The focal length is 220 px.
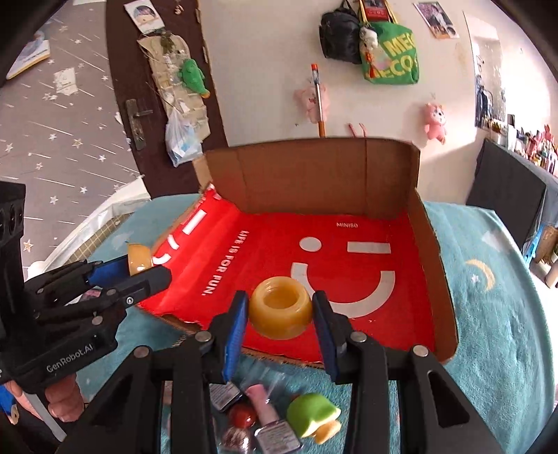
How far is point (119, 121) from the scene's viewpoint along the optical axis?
1.872 ft

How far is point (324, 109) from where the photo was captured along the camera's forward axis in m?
1.037

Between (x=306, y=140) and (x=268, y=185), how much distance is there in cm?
10.8

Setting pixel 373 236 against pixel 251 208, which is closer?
pixel 373 236

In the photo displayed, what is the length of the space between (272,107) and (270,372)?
4.655ft

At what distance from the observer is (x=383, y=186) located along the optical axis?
11.82 inches

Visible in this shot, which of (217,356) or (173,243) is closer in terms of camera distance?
(217,356)

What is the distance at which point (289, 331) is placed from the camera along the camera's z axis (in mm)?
100

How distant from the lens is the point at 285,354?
0.647 feet

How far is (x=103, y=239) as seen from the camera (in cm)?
60.8

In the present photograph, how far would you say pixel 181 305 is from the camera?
0.866 ft

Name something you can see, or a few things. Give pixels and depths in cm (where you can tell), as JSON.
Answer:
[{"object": "lid", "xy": [140, 257], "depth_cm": 12.8}, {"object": "amber ring-shaped jar", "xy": [281, 307]}]

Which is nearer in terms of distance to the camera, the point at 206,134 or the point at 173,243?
the point at 173,243

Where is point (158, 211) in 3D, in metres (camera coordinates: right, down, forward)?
(-0.346, -0.090, 0.534)

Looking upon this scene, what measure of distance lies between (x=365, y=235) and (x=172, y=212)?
1.516 feet

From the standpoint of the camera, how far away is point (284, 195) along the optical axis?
37.1 centimetres

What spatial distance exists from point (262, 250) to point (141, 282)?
220 millimetres

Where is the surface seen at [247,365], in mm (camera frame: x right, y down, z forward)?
(-34, 129, 197)
